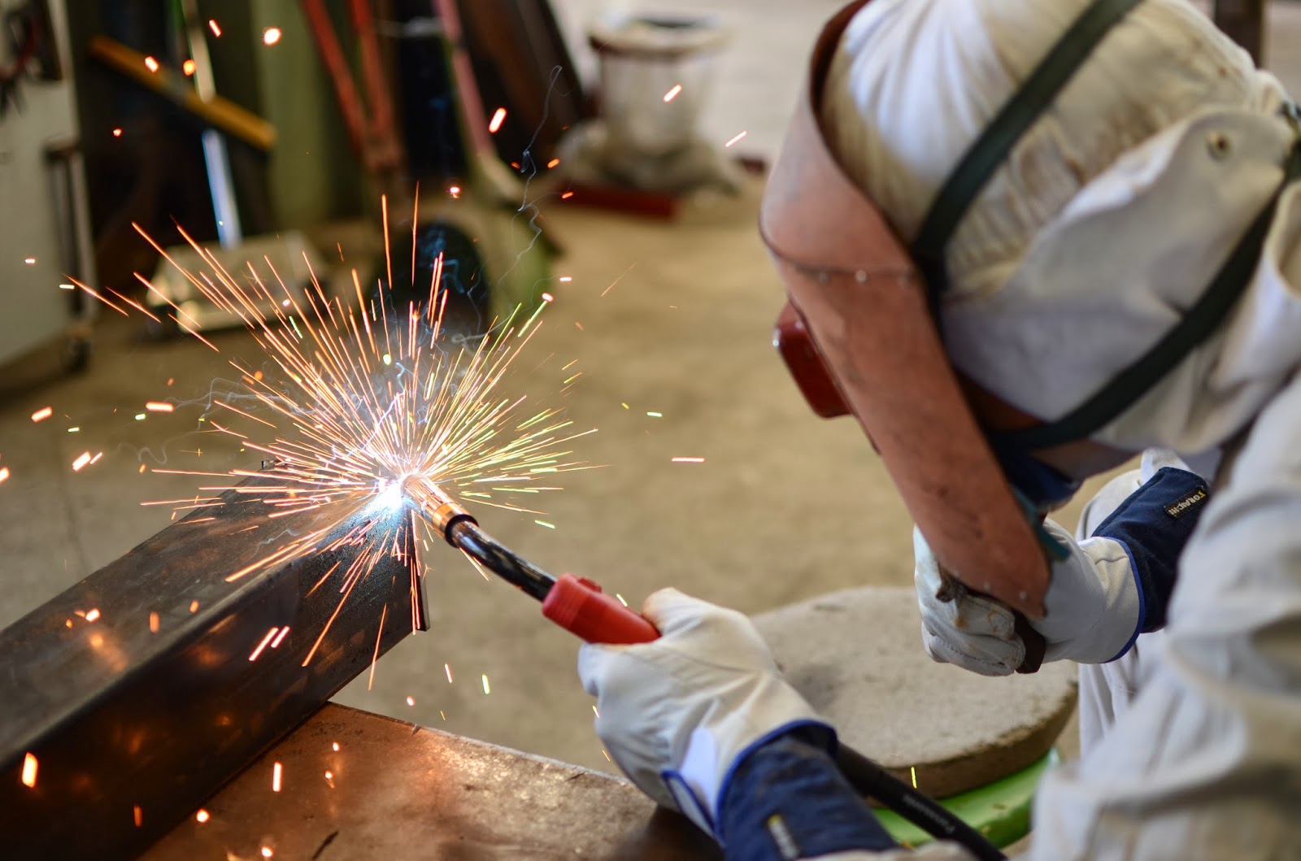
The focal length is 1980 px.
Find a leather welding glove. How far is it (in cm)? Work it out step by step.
Position in the image: (1077, 587)
Endpoints: (929, 654), (1200, 511)
Apparent size = sqrt((1200 - 929)^2 + (654 - 511)^2) = 306 px
Physical size ≈ 21.8 cm
Depth = focal length * physical size / apparent size = 1980 * 21.8 / 306 = 141.1 cm
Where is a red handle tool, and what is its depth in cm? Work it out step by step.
Position in the image: (595, 613)
Endpoints: (546, 593), (657, 639)
Apparent size = sqrt((657 - 546)^2 + (639 - 593)^2) = 120 px
Physical size ≈ 7.4 cm
Depth = focal length * physical size / apparent size = 1980 * 7.4 / 120 = 122.1 cm
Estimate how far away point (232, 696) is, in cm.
125.9
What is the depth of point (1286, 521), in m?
1.02
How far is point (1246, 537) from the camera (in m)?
1.03
